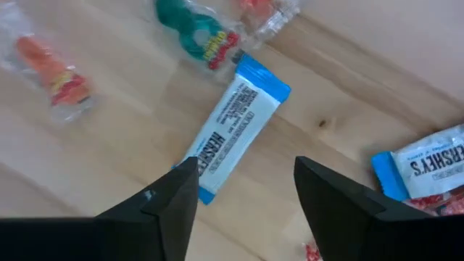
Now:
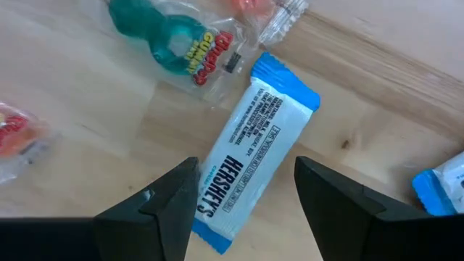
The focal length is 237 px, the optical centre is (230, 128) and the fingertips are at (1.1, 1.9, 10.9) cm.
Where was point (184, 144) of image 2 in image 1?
[193, 109]
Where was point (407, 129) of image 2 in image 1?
[375, 117]
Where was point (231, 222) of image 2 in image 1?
[215, 181]
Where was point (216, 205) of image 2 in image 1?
[204, 168]
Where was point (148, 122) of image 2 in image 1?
[170, 90]
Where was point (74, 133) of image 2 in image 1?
[116, 93]
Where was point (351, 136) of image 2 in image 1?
[328, 117]
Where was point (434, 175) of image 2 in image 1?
[390, 156]
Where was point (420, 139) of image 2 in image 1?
[385, 126]
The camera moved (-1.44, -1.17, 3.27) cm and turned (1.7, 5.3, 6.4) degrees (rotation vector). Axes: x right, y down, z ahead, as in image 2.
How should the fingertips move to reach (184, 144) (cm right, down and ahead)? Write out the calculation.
Same point in image 1: (193, 109)
Lens distortion: small
With the camera's turn undone = (193, 109) rotated by (-1.7, -5.3, -6.4) degrees = (169, 121)
Disparity in y = 121 - 144 = -23 px
Pixels from centre = 121 - 128 = -7 px
Depth = (focal length * move down - pixels from centre * move ahead) / disparity = (237 * (-1.17) - (-7) * 3.27) / (-23) = (-277.29 - (-22.89)) / (-23) = -254.4 / (-23) = 11.1 cm
Right of the camera = (x - centre x) * depth / focal length = (184 - 230) * 11.1 / 237 = -2.2 cm
Down from the camera = (y - centre y) * depth / focal length = (144 - 128) * 11.1 / 237 = 0.7 cm
From the fingertips = (right, down, depth) - fingertips = (-2.2, 0.7, 11.1) - (1.1, 1.9, 10.9) = (-3.3, -1.2, 0.2) cm
Between the fingers? maybe
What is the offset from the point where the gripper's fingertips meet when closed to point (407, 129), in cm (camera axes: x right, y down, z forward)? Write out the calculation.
Same point in image 1: (375, 117)
Lens distortion: small
With the camera's turn undone = (375, 117) rotated by (-1.7, -5.3, -6.4) degrees = (345, 110)
Disparity in x = 345 - 407 = -62 px
Pixels from centre = 345 - 230 = 115 px
Depth = (focal length * move right - pixels from centre * move ahead) / disparity = (237 * (-1.44) - 115 * 3.27) / (-62) = (-341.28 - 376.05) / (-62) = -717.33 / (-62) = 11.6 cm
Right of the camera = (x - centre x) * depth / focal length = (407 - 230) * 11.6 / 237 = 8.7 cm
Down from the camera = (y - centre y) * depth / focal length = (129 - 128) * 11.6 / 237 = 0.0 cm
From the fingertips = (right, down, depth) - fingertips = (8.7, 0.0, 11.6) - (1.1, 1.9, 10.9) = (7.6, -1.9, 0.7) cm
Between the fingers? no
